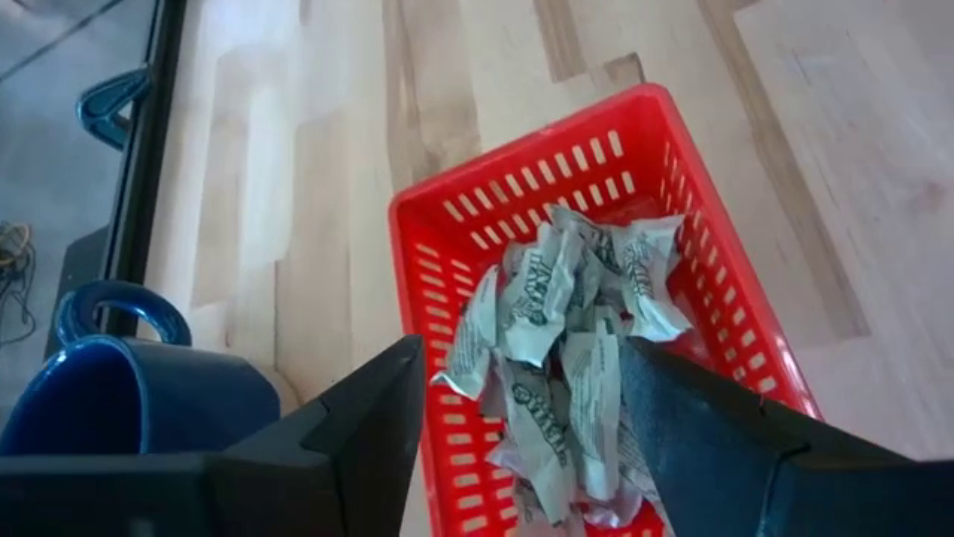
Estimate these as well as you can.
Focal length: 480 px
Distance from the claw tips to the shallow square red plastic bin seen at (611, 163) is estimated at 0.110 meters.
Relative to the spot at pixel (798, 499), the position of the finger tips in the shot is higher.
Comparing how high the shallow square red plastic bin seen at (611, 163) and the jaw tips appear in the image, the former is higher.
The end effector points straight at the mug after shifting 0.201 meters to the left and 0.082 meters down.
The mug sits 0.226 meters from the camera.
